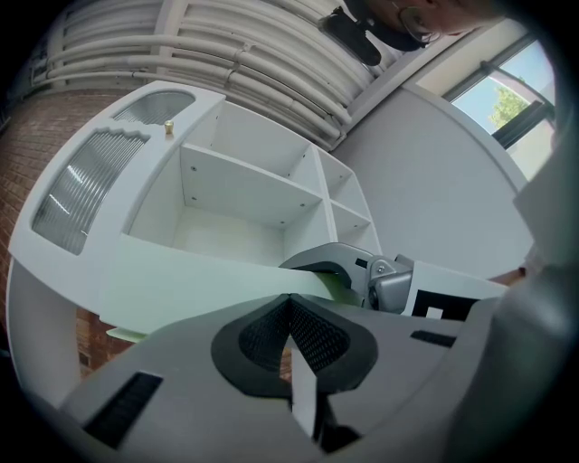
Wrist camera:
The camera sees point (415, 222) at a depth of 643 mm.
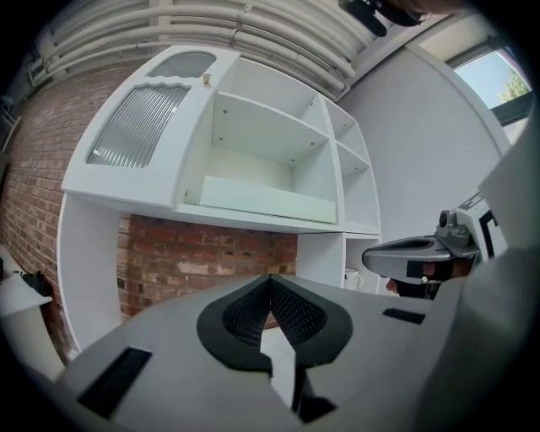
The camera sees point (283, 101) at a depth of 520 mm.
